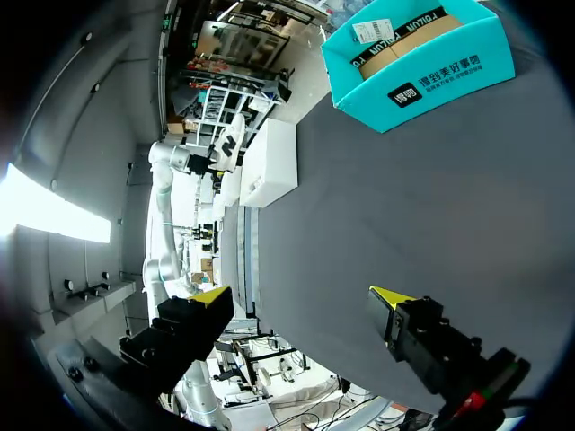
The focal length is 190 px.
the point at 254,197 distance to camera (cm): 83
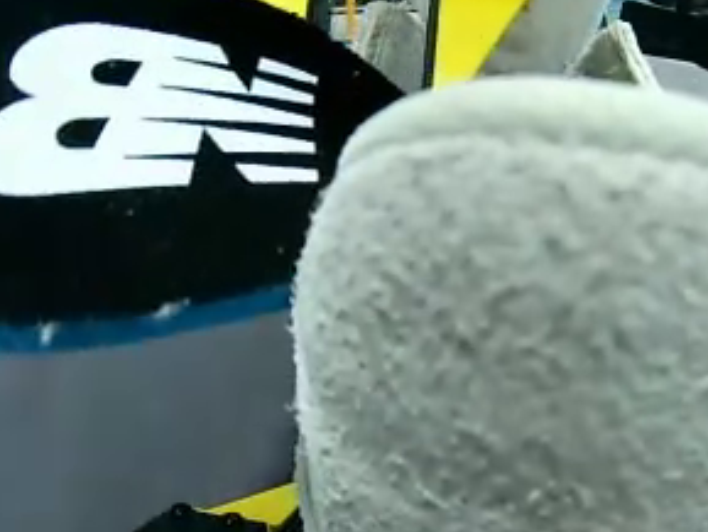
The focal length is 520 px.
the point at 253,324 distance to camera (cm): 21
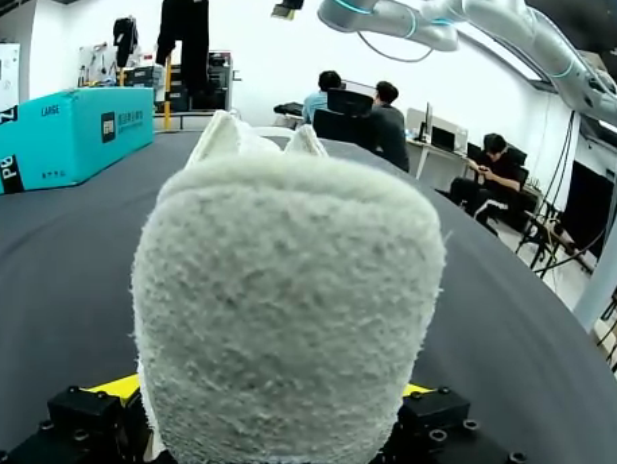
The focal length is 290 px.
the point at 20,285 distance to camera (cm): 13
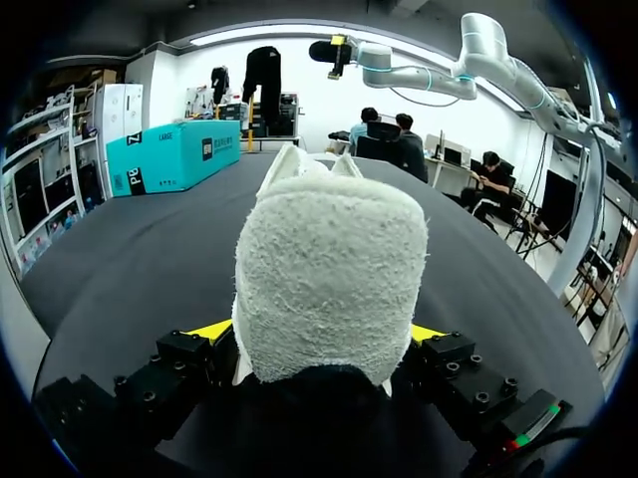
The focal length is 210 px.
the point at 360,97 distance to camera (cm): 253
